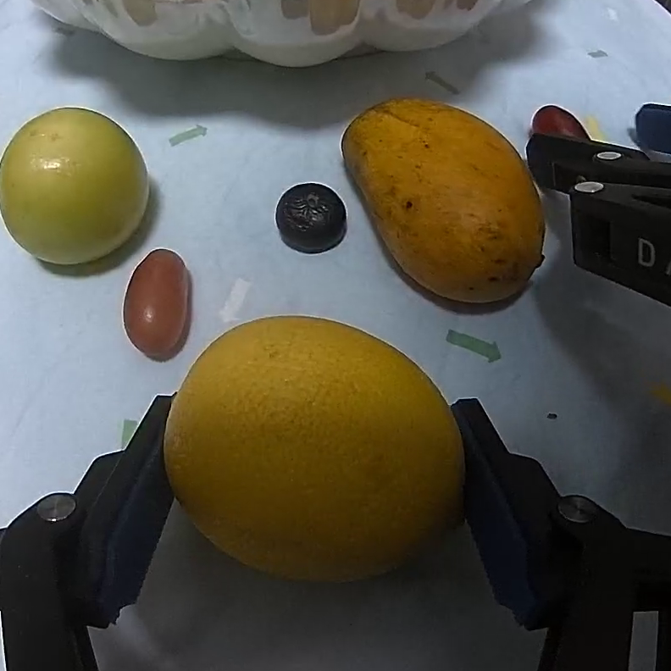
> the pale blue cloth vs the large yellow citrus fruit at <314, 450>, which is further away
the pale blue cloth
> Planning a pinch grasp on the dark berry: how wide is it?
approx. 2.1 cm
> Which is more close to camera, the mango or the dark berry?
the mango
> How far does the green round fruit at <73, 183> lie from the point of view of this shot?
approx. 12.8 cm
